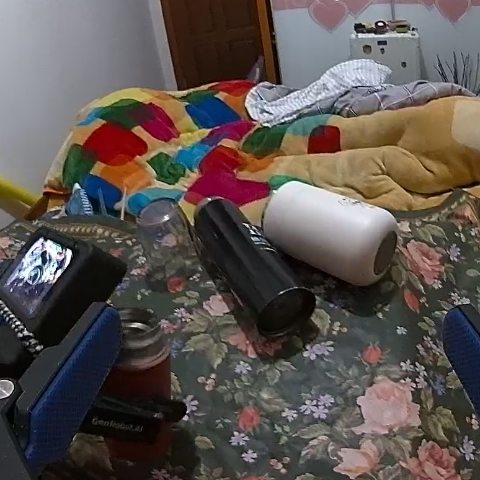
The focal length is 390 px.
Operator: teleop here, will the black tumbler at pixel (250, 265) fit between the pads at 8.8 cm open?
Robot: yes
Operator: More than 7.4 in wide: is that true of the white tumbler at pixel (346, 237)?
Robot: no
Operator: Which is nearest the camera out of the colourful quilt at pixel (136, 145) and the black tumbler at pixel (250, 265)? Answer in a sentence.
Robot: Out of the colourful quilt at pixel (136, 145) and the black tumbler at pixel (250, 265), closest to the camera is the black tumbler.
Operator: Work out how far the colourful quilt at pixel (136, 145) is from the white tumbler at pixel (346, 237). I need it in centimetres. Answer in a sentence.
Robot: The colourful quilt at pixel (136, 145) and the white tumbler at pixel (346, 237) are 72.5 cm apart.
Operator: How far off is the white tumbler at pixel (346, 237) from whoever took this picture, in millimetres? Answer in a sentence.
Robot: The distance between the lens and the white tumbler at pixel (346, 237) is 360 mm.
